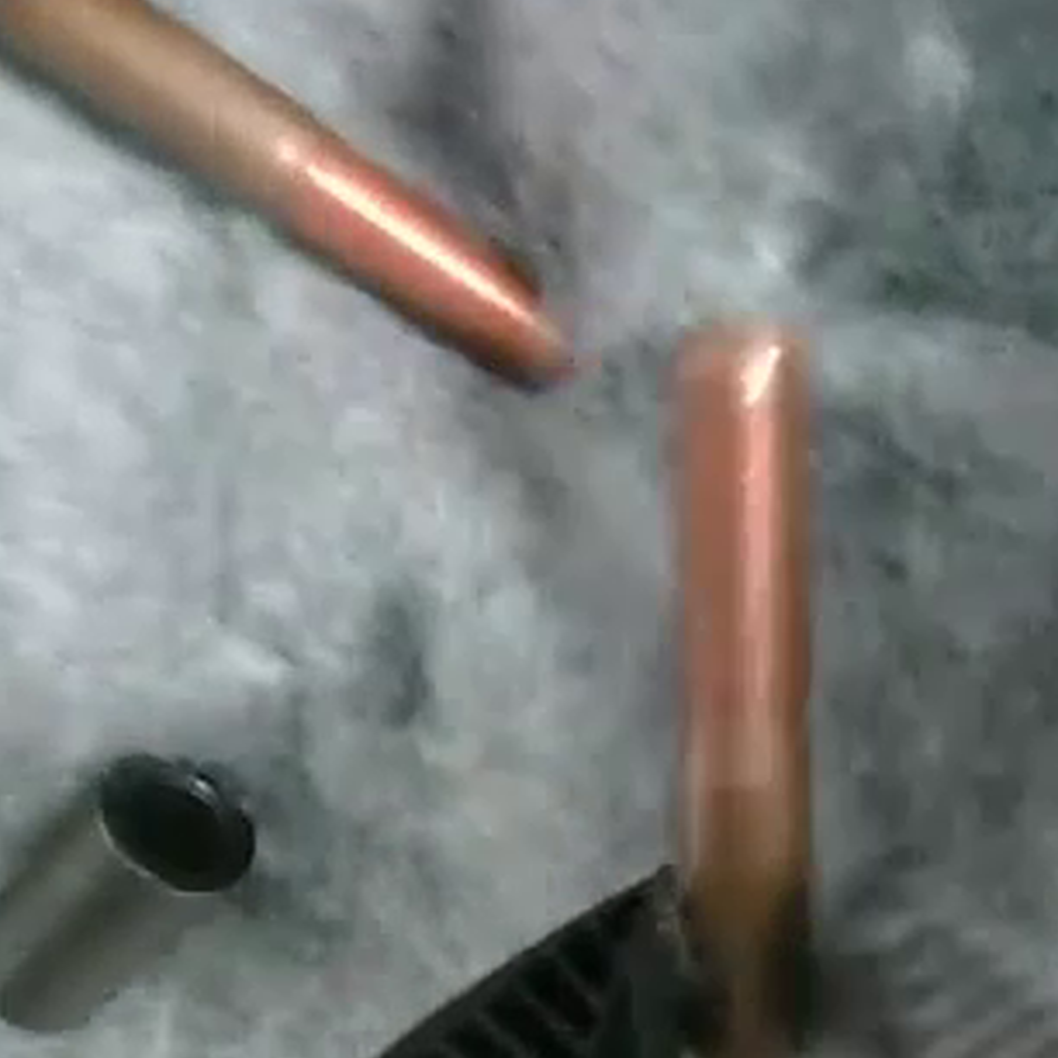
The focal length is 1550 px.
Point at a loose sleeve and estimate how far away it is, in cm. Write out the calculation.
Position in the image: (105, 886)
Edges: (46, 825), (157, 948)
Size in pixels = sqrt((157 - 46)**2 + (948 - 825)**2) = 166 px
Actual size ~ 1.8 cm
Depth = focal length * actual size / size in pixels = 1550 * 1.8 / 166 = 16.8 cm
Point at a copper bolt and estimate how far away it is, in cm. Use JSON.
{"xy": [741, 634], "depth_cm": 12.5}
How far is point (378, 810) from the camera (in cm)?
18.6
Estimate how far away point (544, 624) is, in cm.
17.2
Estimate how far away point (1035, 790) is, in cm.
18.4
